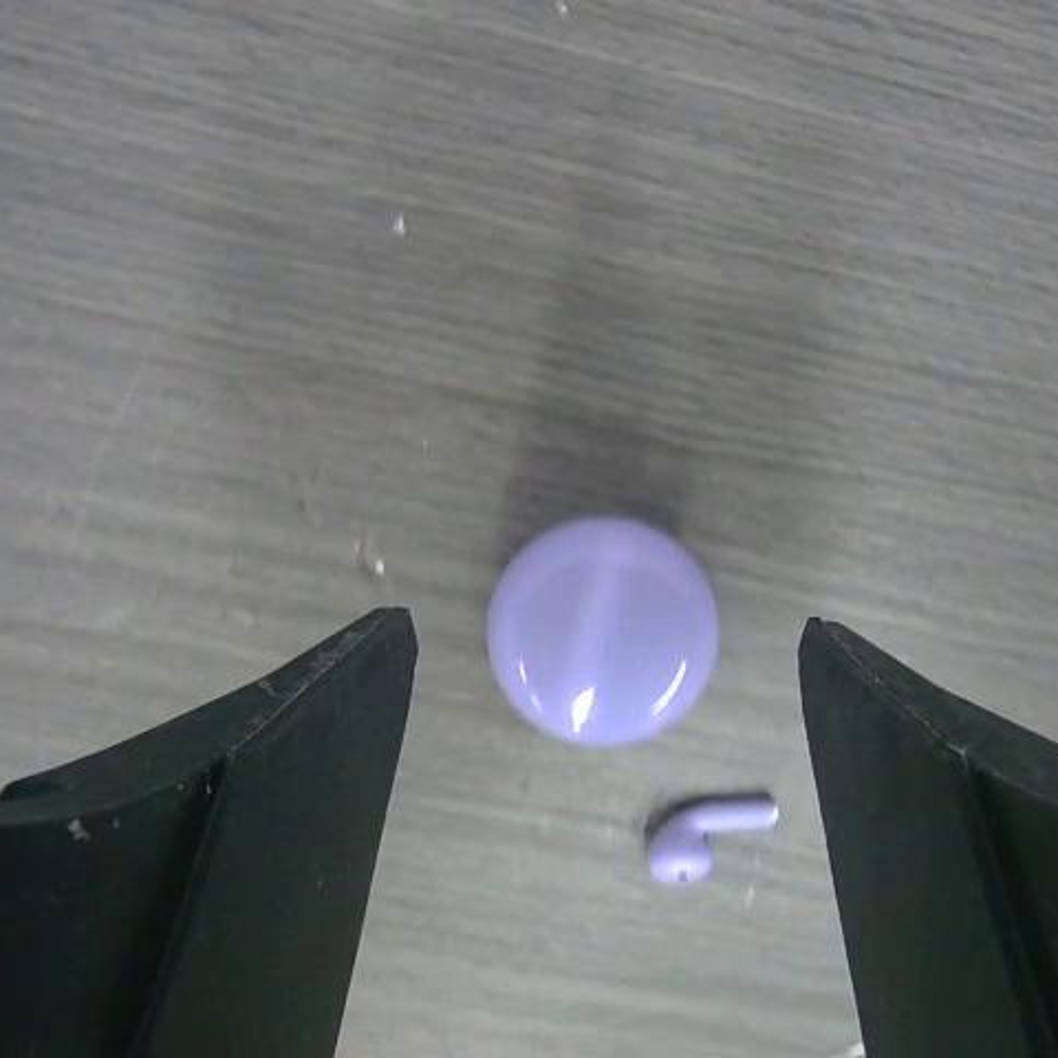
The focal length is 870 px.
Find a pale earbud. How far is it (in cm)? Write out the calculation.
Position in the image: (682, 858)
Edge pixels: (651, 870), (754, 794)
Size in pixels = √((754 − 651)² + (870 − 794)²) = 128 px
True size ≈ 3.0 cm
Depth = focal length × true size ÷ size in pixels = 870 × 3.0 ÷ 128 = 20.4 cm
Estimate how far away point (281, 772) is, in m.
0.090
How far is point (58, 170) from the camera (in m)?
0.169
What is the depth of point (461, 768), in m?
0.200
